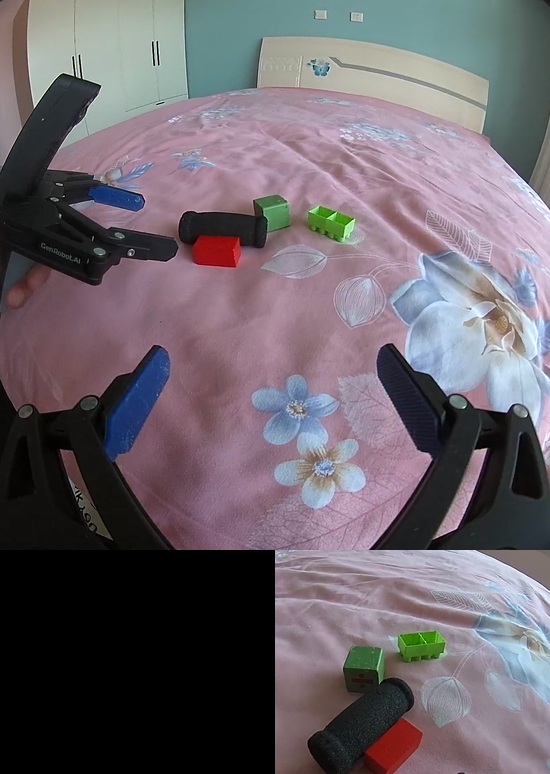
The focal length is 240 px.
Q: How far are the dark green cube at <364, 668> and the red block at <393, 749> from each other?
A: Approx. 7 centimetres
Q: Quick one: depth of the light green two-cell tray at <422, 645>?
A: Approx. 23 centimetres
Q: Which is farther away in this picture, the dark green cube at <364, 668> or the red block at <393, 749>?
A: The dark green cube
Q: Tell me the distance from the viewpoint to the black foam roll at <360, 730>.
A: Approx. 14 centimetres
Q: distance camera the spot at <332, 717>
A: Approx. 18 centimetres
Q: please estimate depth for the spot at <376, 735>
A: Approx. 15 centimetres
